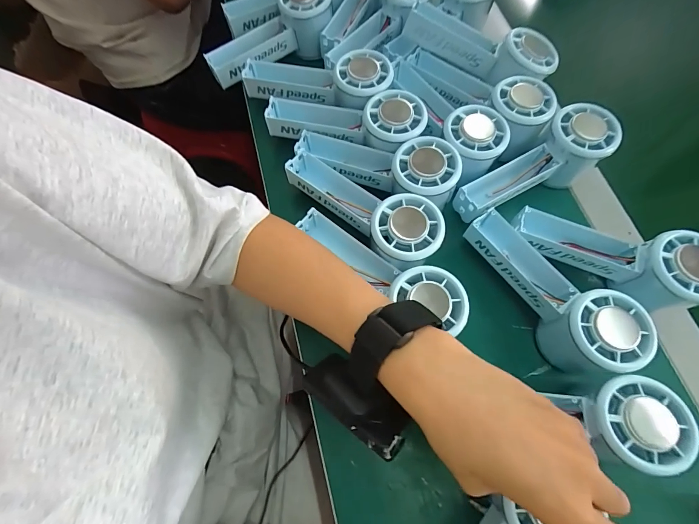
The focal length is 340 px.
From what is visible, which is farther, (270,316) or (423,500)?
(270,316)

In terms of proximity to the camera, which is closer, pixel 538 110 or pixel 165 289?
pixel 165 289

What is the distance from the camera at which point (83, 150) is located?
181 mm

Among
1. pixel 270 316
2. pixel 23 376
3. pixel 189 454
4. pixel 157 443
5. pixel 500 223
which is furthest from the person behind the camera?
pixel 270 316

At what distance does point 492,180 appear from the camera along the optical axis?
327 mm

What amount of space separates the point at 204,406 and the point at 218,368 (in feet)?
0.136

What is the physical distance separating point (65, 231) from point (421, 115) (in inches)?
10.76

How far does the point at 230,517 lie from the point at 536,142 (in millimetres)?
497

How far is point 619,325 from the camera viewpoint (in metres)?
0.240

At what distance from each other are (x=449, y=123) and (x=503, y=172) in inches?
2.78

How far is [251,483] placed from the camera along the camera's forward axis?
371mm

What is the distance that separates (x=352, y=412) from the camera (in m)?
0.191

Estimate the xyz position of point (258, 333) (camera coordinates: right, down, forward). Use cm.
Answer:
(-11.7, 9.2, 44.1)

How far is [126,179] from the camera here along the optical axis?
0.647ft

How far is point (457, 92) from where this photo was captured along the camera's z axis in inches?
13.66

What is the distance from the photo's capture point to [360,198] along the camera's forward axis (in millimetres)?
309

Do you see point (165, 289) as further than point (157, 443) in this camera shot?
Yes

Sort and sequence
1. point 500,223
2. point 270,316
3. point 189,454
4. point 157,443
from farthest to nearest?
point 270,316 → point 500,223 → point 189,454 → point 157,443

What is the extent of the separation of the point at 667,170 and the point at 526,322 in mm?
800

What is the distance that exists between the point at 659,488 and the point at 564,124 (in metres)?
0.300

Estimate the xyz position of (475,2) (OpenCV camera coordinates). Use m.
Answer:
(0.135, -0.279, 0.366)

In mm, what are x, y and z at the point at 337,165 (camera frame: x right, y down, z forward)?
(-11, -90, 318)

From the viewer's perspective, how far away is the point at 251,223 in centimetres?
25.1
